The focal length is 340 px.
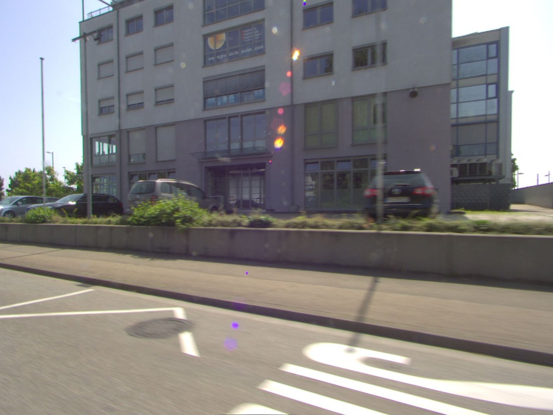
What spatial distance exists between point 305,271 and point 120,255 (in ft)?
20.1

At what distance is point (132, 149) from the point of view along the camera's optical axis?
27265 millimetres

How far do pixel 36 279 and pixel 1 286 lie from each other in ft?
2.66

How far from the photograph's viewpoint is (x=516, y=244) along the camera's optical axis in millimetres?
6427

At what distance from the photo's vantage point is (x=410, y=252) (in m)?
7.21

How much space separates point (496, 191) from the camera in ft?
75.2

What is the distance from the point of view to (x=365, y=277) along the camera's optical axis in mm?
7125

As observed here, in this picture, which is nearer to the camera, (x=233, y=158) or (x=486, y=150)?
(x=233, y=158)

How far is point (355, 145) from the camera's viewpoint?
66.9 feet

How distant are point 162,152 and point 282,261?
67.2 ft

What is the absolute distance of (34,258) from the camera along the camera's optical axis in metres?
10.1

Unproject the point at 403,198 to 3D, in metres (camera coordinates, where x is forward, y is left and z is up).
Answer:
(8.29, -3.00, 0.20)

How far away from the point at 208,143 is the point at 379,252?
19.2 metres

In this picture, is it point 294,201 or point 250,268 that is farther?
point 294,201

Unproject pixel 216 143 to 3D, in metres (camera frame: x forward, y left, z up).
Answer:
(24.21, 4.30, 4.45)

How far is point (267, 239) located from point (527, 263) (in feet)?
17.4

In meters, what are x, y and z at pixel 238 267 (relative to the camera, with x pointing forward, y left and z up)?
(8.25, 0.95, -1.42)

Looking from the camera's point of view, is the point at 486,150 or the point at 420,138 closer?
the point at 420,138

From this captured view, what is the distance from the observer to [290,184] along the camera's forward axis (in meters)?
21.9

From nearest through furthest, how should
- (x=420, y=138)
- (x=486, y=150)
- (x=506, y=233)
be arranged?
(x=506, y=233) < (x=420, y=138) < (x=486, y=150)

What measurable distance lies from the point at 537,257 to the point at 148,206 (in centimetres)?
1057

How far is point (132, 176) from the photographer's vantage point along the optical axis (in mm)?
27537

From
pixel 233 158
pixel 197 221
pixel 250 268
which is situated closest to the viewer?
pixel 250 268
